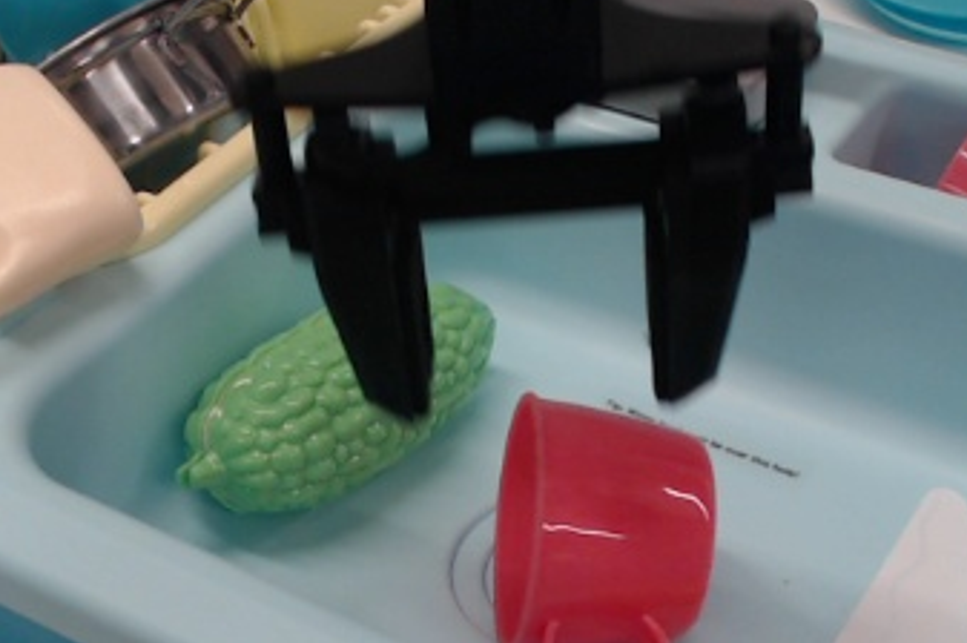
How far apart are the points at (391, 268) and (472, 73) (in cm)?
4.1
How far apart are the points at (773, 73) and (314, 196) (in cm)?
8.2
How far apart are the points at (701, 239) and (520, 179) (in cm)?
3.4
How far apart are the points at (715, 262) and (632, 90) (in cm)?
3.5
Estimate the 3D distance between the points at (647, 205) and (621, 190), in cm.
0.6
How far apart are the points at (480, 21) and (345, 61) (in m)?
0.03
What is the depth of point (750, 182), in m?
0.30
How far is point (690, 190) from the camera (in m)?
0.30
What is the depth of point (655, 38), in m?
0.30
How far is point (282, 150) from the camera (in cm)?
31.3
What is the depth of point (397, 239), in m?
0.33
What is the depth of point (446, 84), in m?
0.29
